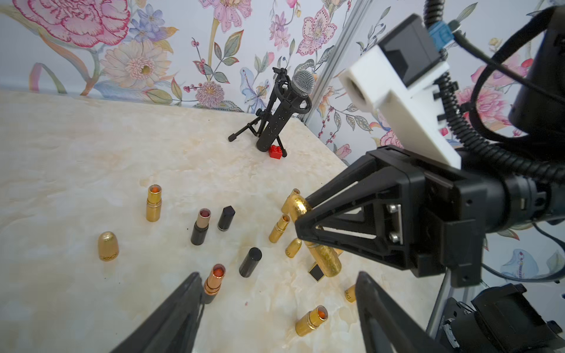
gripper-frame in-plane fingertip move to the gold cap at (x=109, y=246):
left by 20 cm, then down by 9 cm
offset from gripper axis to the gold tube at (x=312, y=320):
right by 4 cm, then down by 18 cm
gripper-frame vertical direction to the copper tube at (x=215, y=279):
down
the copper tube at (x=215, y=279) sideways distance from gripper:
left by 7 cm
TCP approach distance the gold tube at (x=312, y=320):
8 cm
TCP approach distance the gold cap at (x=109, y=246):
11 cm
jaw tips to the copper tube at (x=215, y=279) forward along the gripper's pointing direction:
9 cm
